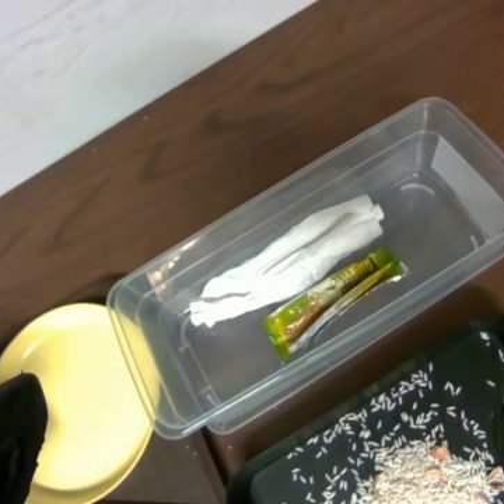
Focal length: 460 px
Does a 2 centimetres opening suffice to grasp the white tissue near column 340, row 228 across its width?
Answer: Nope
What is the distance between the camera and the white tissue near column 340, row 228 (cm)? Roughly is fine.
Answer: 42
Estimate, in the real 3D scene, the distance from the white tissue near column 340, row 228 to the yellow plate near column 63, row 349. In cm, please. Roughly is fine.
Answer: 31
